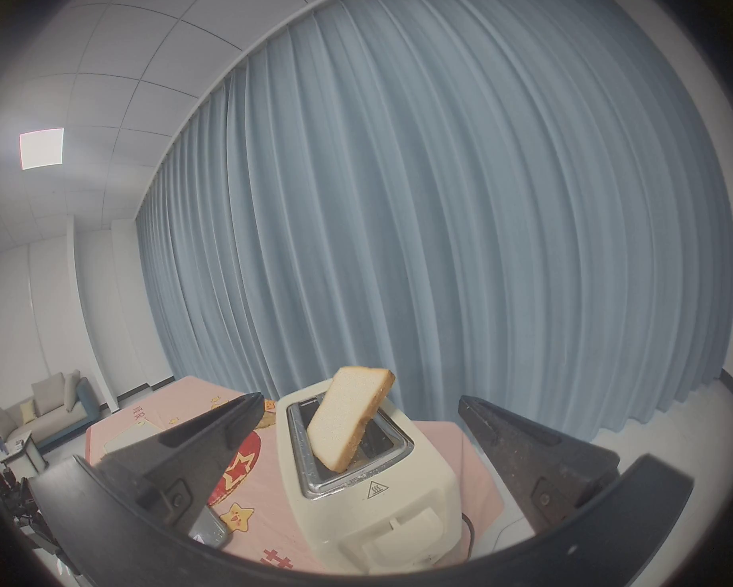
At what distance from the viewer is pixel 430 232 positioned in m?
0.719

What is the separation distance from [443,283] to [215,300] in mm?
1590

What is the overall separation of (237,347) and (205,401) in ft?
3.029

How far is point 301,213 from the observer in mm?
916

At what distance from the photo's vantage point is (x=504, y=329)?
0.701m

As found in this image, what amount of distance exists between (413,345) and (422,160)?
0.736m

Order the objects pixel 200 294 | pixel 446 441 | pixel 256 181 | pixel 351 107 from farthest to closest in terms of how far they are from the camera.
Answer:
pixel 200 294 → pixel 256 181 → pixel 351 107 → pixel 446 441

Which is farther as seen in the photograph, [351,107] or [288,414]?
[351,107]

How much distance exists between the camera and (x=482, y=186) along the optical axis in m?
0.629

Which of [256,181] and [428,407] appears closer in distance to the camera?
[428,407]

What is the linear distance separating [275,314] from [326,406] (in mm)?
1063

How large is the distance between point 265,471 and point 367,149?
3.439 feet

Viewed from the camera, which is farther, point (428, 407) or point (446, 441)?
point (428, 407)

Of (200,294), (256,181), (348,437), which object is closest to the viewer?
(348,437)

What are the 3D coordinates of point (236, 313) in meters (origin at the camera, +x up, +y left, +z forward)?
(-0.132, 0.864, 1.239)

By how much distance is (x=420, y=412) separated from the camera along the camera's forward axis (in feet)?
2.954

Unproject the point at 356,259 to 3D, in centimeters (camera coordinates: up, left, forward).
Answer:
(14.4, 4.3, 86.1)

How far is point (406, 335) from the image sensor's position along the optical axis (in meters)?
0.849

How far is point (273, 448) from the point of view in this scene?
1.088ft

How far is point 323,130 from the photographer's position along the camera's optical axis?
2.638ft

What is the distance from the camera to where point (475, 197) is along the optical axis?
0.634 metres

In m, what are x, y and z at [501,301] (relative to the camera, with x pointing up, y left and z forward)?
(-0.027, -0.501, 0.687)

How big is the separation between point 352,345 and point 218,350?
1.391 meters
